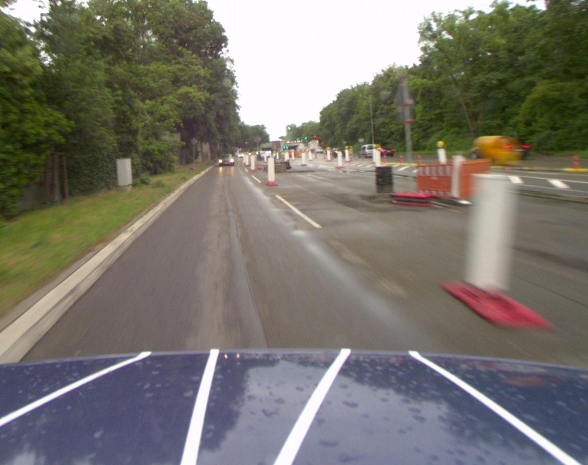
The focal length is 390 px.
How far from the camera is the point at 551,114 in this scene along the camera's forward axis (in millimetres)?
31733

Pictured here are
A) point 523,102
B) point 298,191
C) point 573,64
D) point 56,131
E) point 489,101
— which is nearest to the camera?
point 56,131

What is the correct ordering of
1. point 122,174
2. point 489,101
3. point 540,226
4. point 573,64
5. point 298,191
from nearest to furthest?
point 540,226 → point 122,174 → point 298,191 → point 573,64 → point 489,101

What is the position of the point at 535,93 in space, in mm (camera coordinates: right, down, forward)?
(17491, -10573, 31691)

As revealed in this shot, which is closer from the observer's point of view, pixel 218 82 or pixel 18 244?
pixel 18 244

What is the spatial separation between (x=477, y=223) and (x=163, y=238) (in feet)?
18.2

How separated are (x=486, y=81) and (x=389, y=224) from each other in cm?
3313

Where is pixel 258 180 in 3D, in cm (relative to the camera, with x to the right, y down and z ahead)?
(-214, -288, 2175)

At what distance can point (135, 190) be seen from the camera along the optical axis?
15.7 m

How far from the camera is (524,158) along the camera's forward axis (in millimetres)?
30903

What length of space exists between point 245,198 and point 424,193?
18.9 feet

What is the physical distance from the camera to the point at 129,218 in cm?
851

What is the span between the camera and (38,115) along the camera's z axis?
961 centimetres

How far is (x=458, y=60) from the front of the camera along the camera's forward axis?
3792 cm

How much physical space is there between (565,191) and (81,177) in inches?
663

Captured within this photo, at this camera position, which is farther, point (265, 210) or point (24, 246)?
point (265, 210)

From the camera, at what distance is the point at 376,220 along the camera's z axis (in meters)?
9.64

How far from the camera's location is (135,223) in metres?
8.43

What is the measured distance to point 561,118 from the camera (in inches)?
1244

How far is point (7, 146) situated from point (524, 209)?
13206mm

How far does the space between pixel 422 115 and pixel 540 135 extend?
67.5 ft

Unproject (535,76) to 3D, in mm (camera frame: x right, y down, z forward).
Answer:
(19576, -13232, 35212)
